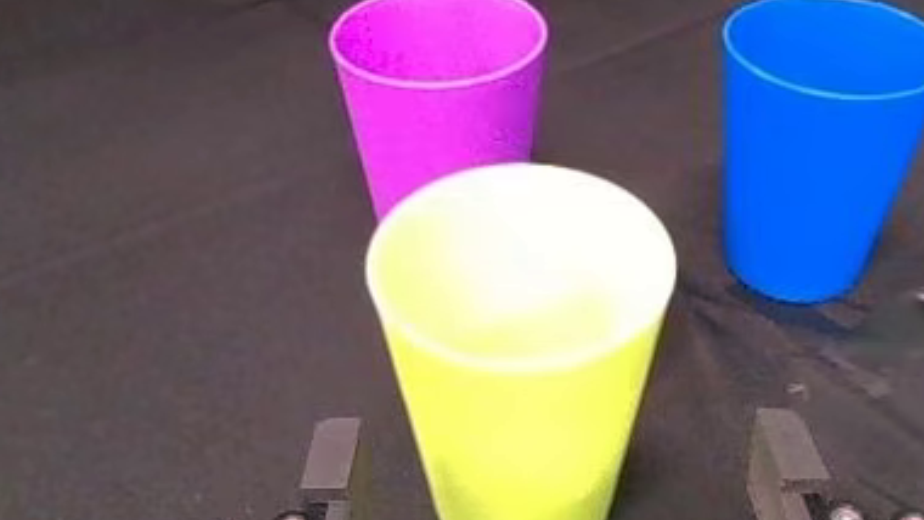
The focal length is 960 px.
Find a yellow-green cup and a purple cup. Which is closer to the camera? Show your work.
Yellow-green cup: pixel (519, 280), depth ≈ 22.5 cm
Purple cup: pixel (436, 61), depth ≈ 31.9 cm
Depths: 22.5 < 31.9
Closer to the camera: yellow-green cup
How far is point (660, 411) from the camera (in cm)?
26.9
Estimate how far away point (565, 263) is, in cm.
22.3
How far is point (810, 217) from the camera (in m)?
0.277
